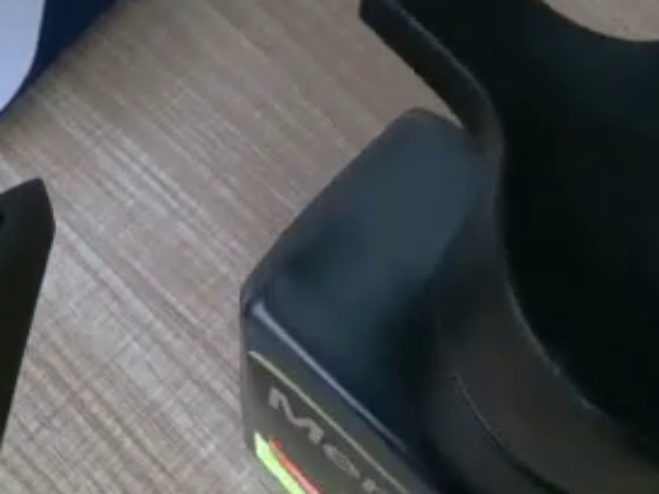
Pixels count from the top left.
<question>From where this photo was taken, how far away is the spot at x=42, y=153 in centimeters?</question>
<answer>~19.3 cm.</answer>
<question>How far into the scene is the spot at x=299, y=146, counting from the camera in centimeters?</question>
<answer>~20.2 cm.</answer>
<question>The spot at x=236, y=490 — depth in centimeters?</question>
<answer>~17.0 cm.</answer>
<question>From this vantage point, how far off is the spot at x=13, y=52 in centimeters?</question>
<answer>~18.1 cm.</answer>
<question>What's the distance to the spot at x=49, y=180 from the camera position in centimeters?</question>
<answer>~19.1 cm.</answer>
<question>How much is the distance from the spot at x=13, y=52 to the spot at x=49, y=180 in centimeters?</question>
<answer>~3.1 cm.</answer>
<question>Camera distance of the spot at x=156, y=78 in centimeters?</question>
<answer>~20.5 cm.</answer>
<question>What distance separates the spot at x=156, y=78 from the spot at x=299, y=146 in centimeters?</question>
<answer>~4.2 cm.</answer>
